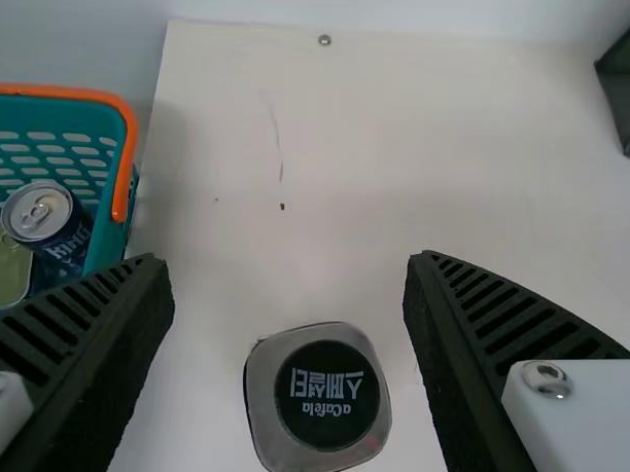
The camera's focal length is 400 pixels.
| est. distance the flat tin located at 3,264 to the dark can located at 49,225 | 14cm |
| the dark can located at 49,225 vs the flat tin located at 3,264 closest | the dark can |
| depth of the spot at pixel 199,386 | 30cm |
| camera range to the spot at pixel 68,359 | 8cm |
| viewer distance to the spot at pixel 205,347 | 31cm |
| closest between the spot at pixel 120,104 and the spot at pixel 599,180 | the spot at pixel 120,104 |
